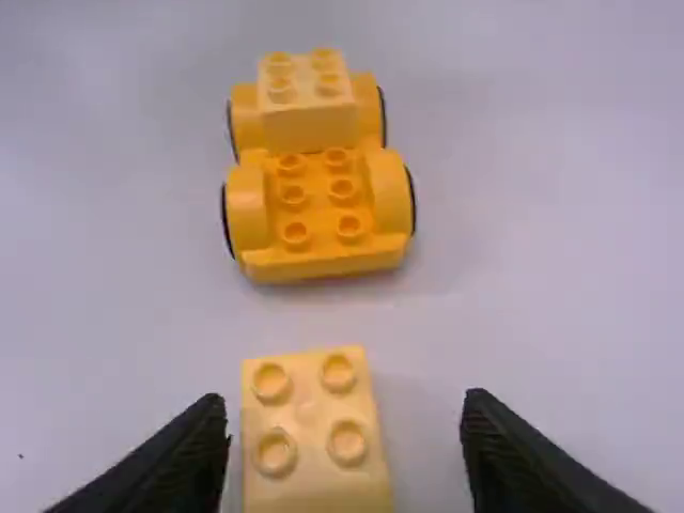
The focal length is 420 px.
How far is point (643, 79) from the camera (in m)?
0.216
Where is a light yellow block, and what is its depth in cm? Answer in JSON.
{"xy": [312, 444], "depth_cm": 9.1}
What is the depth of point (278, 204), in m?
0.136
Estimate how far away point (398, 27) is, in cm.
25.3
